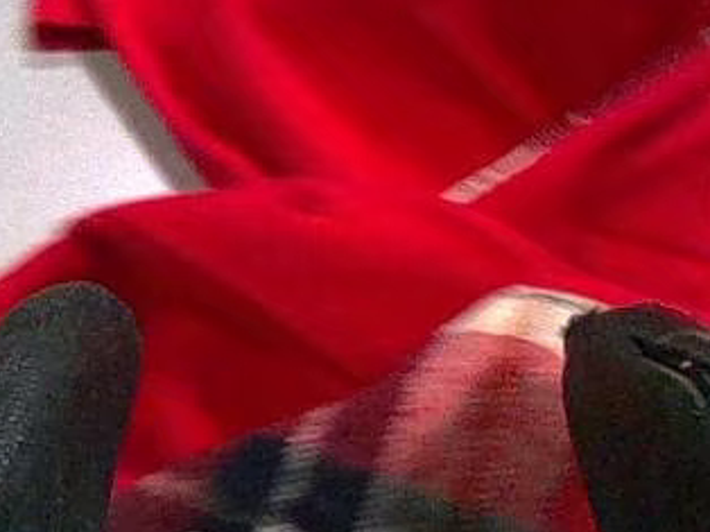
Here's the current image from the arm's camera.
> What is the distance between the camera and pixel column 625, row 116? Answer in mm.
200 millimetres
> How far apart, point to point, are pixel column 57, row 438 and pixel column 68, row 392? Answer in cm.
0.5 centimetres
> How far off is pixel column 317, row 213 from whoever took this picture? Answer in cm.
15.9 centimetres
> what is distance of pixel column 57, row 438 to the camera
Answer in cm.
7.0 centimetres
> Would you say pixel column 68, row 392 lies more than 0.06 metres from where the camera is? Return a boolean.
True
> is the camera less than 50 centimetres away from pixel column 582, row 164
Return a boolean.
True
